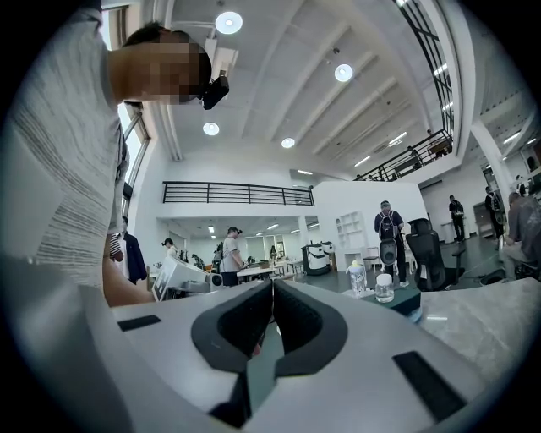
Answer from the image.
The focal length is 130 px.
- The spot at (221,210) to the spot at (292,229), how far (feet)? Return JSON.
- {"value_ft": 11.0}
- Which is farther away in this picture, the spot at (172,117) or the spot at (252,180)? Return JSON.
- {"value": "spot at (252,180)"}
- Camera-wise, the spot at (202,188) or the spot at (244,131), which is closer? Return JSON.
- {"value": "spot at (202,188)"}
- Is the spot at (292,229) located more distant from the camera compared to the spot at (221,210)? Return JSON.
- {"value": true}
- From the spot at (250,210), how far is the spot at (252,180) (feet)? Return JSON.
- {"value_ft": 3.9}
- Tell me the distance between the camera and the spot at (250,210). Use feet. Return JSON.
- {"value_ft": 14.6}
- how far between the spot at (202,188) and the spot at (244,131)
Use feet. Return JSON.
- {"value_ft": 9.5}
